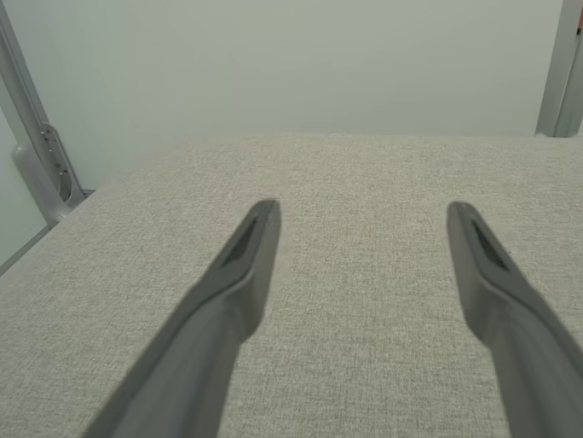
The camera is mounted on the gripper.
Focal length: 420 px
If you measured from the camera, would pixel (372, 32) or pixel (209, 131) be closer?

Pixel (372, 32)

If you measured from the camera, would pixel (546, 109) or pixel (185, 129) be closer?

Pixel (546, 109)

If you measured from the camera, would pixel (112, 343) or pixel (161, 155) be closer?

Pixel (112, 343)

